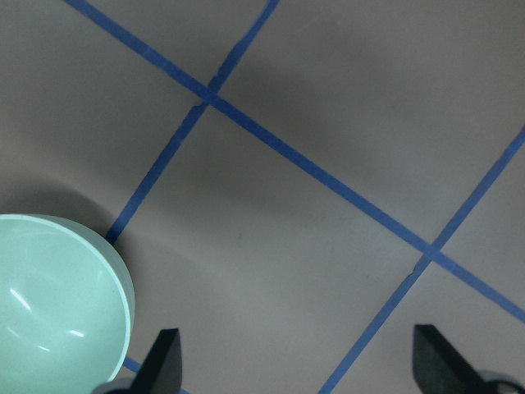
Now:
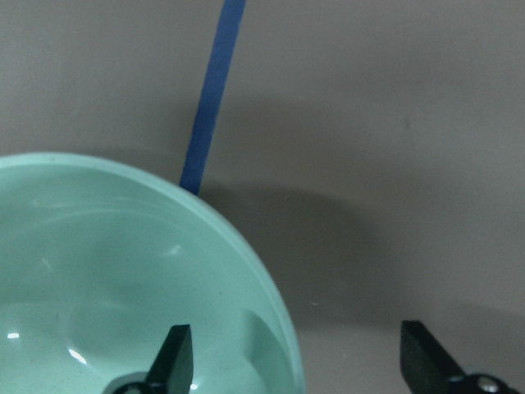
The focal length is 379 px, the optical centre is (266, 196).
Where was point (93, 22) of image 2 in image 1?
[85, 112]
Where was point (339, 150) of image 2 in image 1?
[202, 224]
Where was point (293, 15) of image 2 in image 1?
[198, 145]
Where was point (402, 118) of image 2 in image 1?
[241, 217]
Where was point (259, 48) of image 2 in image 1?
[175, 156]
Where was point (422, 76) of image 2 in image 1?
[257, 199]
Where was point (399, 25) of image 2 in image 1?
[253, 170]
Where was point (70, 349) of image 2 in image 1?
[13, 289]
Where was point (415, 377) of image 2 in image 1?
on the gripper
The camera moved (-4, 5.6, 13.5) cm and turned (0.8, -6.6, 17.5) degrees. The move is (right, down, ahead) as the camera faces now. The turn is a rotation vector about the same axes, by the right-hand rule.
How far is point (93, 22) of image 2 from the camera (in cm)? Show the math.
In image 1: (85, 112)
Lens distortion: small
With the camera's turn undone = (85, 112) rotated by (-0.8, 6.6, -17.5) degrees = (121, 170)
Disparity in y = 170 - 22 = 148 px
Pixels from centre = 170 - 196 = -26 px
Depth = (focal length * move down - pixels from centre * move ahead) / disparity = (379 * 5.6 - (-26) * 13.5) / 148 = (2122.4 - (-351)) / 148 = 2473.4 / 148 = 16.7 cm
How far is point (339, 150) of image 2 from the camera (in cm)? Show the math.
In image 1: (202, 224)
Lens distortion: small
With the camera's turn undone = (202, 224) rotated by (-0.8, 6.6, -17.5) degrees = (258, 240)
Disparity in y = 240 - 150 = 90 px
Pixels from centre = 240 - 196 = 44 px
Depth = (focal length * move down - pixels from centre * move ahead) / disparity = (379 * 5.6 - 44 * 13.5) / 90 = (2122.4 - 594) / 90 = 1528.4 / 90 = 17.0 cm
